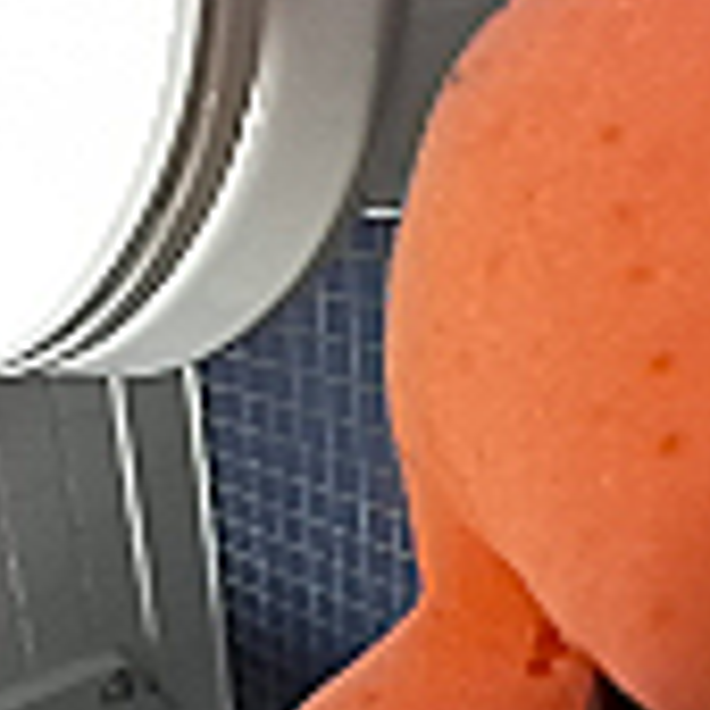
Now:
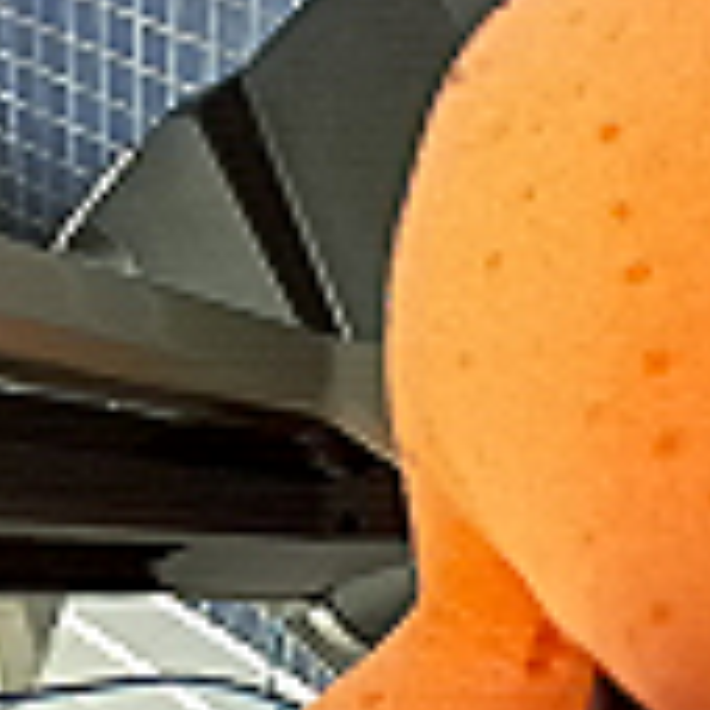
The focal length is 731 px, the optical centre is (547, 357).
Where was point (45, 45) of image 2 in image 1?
[287, 523]
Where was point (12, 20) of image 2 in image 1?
[260, 505]
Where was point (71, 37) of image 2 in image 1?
[307, 517]
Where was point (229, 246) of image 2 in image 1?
out of view
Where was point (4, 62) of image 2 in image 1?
[253, 535]
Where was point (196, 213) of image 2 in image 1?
out of view
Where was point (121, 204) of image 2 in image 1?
out of view
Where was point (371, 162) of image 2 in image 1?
out of view
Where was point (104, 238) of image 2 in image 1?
out of view
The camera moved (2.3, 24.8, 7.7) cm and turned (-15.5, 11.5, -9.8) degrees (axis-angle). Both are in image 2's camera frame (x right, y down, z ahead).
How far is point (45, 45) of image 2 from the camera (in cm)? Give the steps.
Same point in image 1: (287, 523)
Lens distortion: small
Without the rotation = (287, 523) rotated by (15.5, -11.5, 9.8) degrees = (103, 266)
Disparity in y = 266 - 45 = 221 px
Pixels from centre = 266 - 357 = -91 px
Depth = (focal length * move down - pixels from centre * move ahead) / disparity = (731 * 24.8 - (-91) * 7.7) / 221 = (18128.8 - (-700.7)) / 221 = 18829.5 / 221 = 85.2 cm
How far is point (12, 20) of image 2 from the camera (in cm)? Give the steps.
Same point in image 1: (260, 505)
Lens distortion: small
Without the rotation = (260, 505) rotated by (15.5, -11.5, 9.8) degrees = (71, 241)
Disparity in y = 241 - 20 = 221 px
Pixels from centre = 241 - 357 = -116 px
Depth = (focal length * move down - pixels from centre * move ahead) / disparity = (731 * 24.8 - (-116) * 7.7) / 221 = (18128.8 - (-893.2)) / 221 = 19022 / 221 = 86.1 cm
